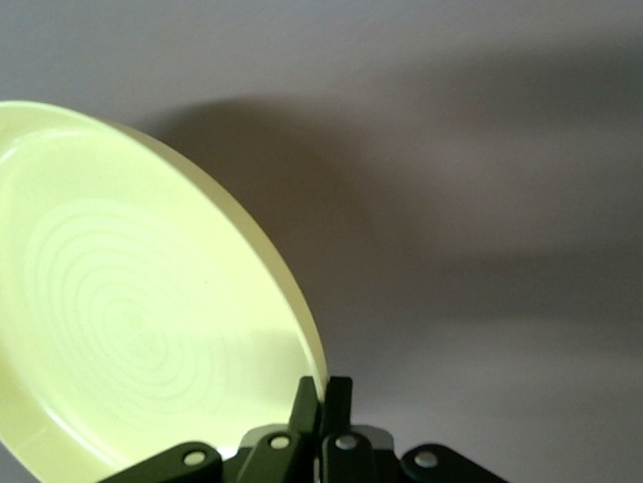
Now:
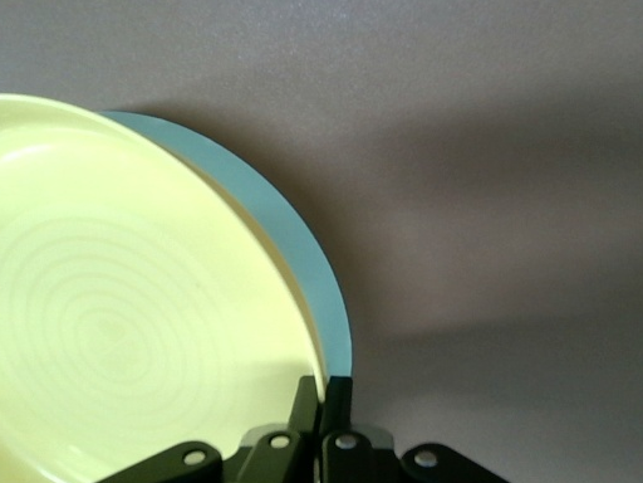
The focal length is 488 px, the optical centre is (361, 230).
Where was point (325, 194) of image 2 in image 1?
hidden
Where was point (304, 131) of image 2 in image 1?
hidden
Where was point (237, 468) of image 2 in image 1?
on the gripper
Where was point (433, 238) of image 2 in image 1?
hidden
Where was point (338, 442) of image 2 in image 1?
on the gripper
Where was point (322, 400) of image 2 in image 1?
on the gripper
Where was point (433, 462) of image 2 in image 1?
on the gripper
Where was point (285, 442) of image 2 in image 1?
on the gripper
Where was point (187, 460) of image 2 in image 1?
on the gripper
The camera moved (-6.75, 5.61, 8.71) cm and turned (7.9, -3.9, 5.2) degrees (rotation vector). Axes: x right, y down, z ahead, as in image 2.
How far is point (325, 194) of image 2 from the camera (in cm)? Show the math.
In image 1: hidden, so can't triangulate
Estimated depth ≈ 17.3 cm
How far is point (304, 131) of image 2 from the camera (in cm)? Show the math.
In image 1: hidden, so can't triangulate
Estimated depth ≈ 16.8 cm
